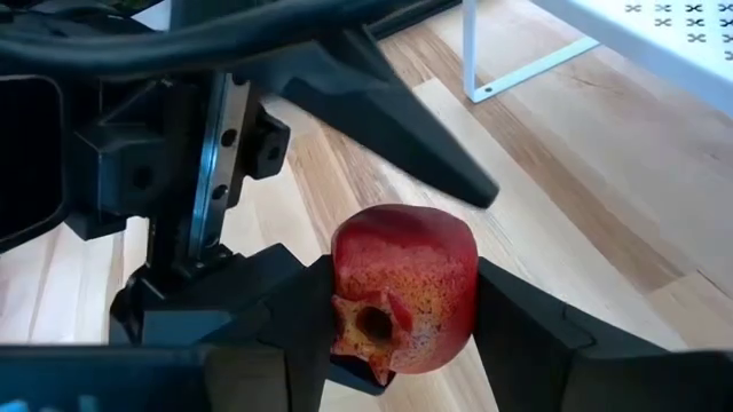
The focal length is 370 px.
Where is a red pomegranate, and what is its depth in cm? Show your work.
Location: (403, 246)
Edges: (404, 205), (404, 372)
Apparent size = 372 − 205 = 167 px
Real size ≈ 4.2 cm
Depth = focal length × real size ÷ apparent size = 370 × 4.2 ÷ 167 = 9.3 cm
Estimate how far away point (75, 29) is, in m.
0.108
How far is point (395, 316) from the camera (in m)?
0.087
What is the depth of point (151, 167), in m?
0.108
